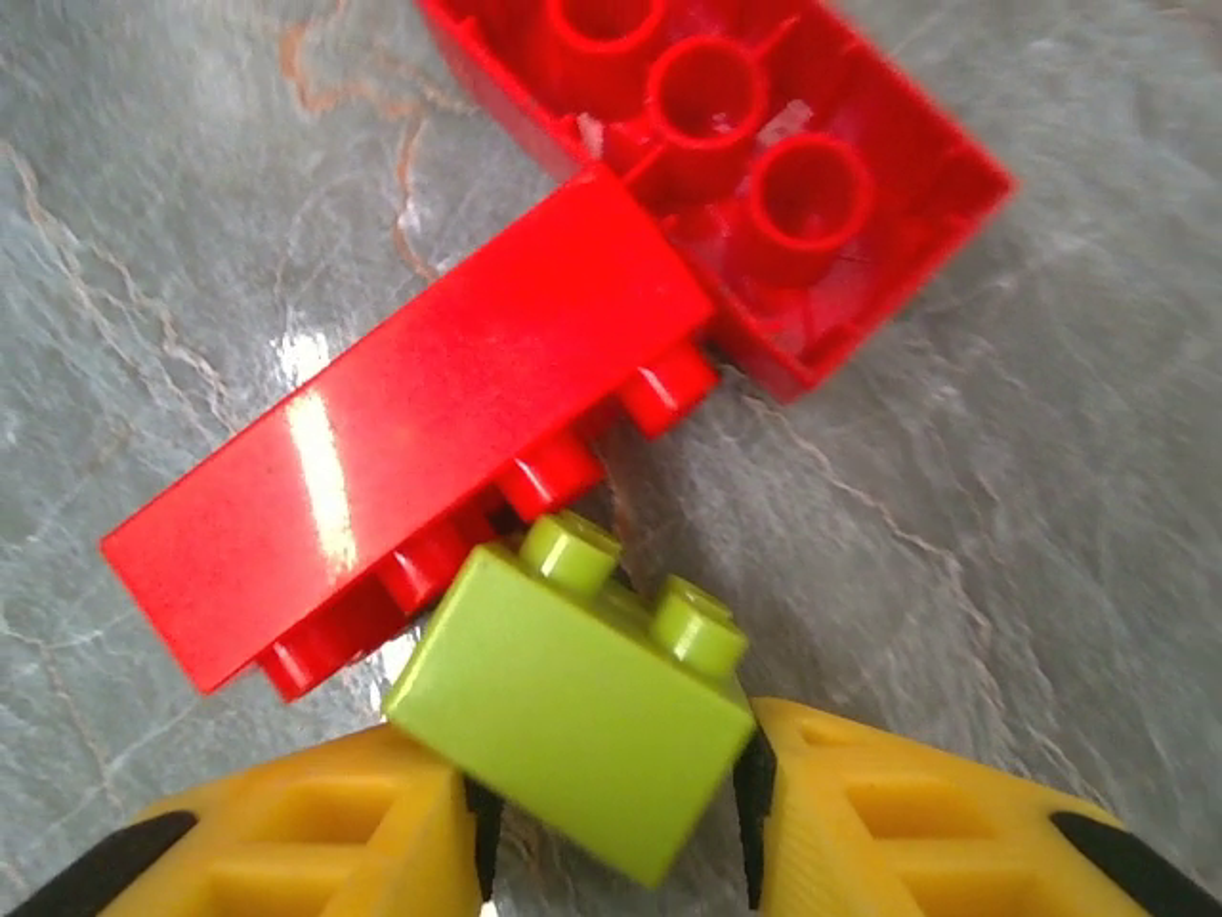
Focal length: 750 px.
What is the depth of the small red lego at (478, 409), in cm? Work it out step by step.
Physical size ≈ 6.3 cm
Edges: (168, 646), (679, 257)
Size in pixels = sqrt((679 - 168)^2 + (646 - 257)^2) = 642 px
Depth = focal length * physical size / size in pixels = 750 * 6.3 / 642 = 7.4 cm
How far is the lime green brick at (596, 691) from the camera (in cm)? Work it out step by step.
Physical size ≈ 3.1 cm
Edges: (445, 597), (725, 772)
Size in pixels = sqrt((725 - 445)^2 + (772 - 597)^2) = 330 px
Depth = focal length * physical size / size in pixels = 750 * 3.1 / 330 = 7.0 cm
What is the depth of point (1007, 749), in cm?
9.9
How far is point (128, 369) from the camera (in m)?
0.107
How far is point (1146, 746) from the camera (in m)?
0.098
